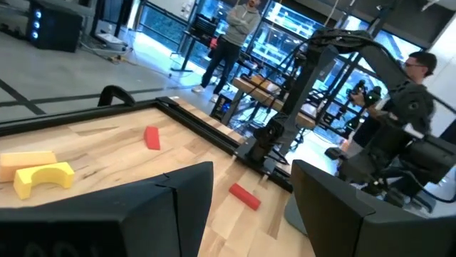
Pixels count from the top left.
1. on the wrist cam picture how far up or down is the yellow block near <55, 173> from where the fingers aim
Measure in centimeters.
12.4 cm down.
2. What's the left-right separation from the fingertips to the yellow block near <55, 173> in centimeters?
27.5 cm left.
3. How far forward, along the gripper's axis, is the yellow block near <55, 173> from the tips of the jaws in centimeters?
20.6 cm.
